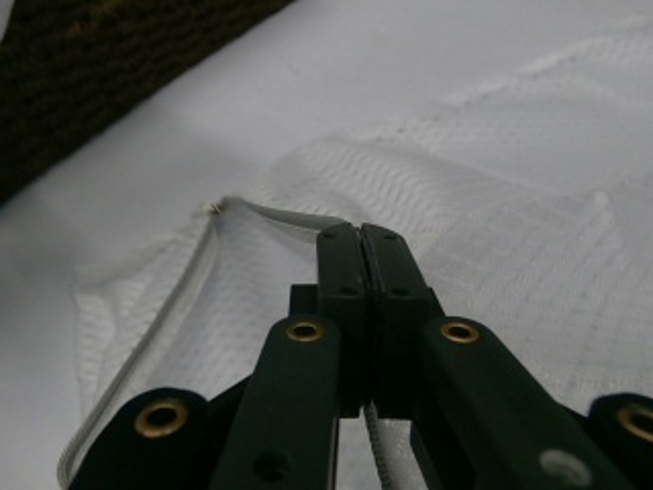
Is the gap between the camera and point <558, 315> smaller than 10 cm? no
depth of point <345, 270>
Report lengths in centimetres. 9.0 cm
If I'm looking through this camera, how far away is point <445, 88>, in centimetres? 28.3 cm
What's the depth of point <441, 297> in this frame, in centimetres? 18.1 cm
